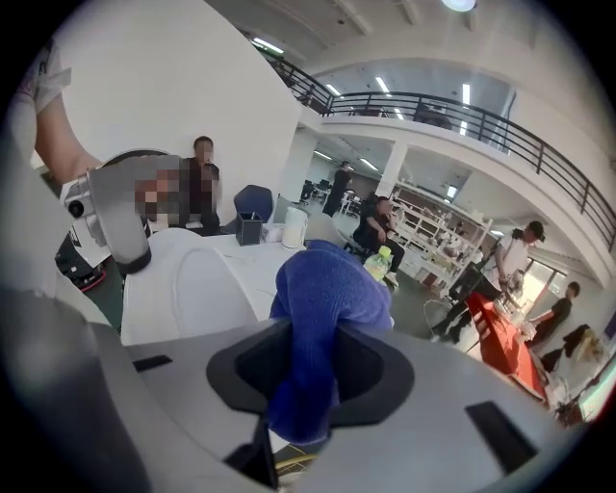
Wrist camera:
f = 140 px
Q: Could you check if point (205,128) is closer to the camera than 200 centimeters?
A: Yes
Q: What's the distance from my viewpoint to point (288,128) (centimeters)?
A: That's 172.2 centimeters.
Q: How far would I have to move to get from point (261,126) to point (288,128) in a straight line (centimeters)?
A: Around 43.7 centimeters.
